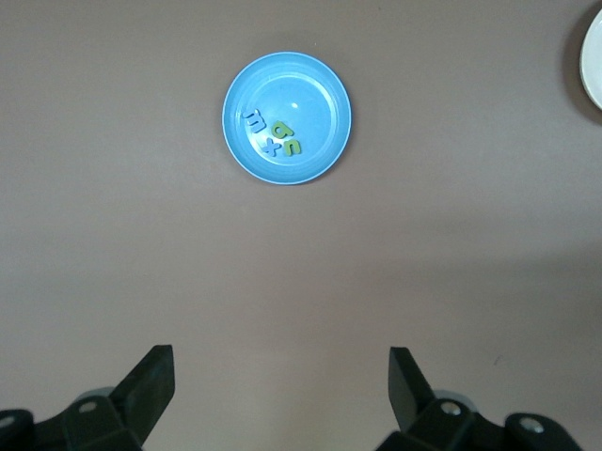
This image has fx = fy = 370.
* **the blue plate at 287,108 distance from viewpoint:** 577 millimetres.
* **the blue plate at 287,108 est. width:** 199 millimetres.
